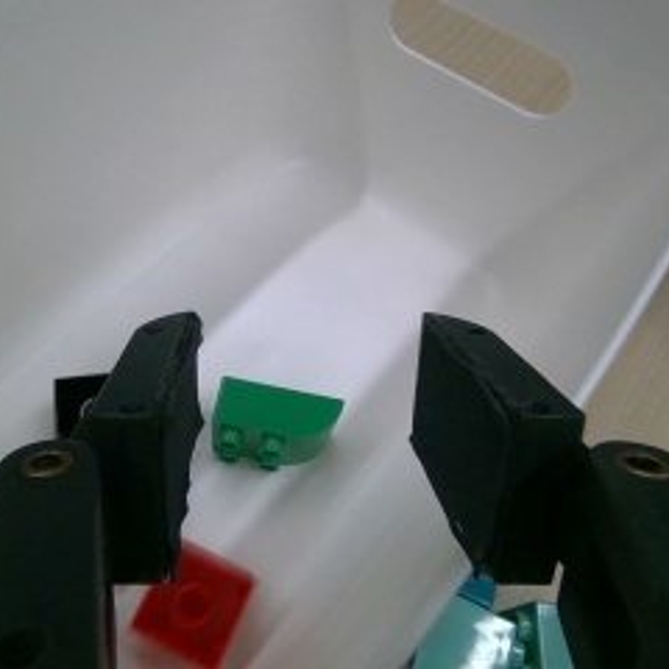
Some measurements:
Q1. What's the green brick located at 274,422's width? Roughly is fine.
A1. 4 centimetres

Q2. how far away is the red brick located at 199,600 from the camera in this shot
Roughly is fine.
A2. 20 centimetres

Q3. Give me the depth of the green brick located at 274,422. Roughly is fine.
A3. 23 centimetres

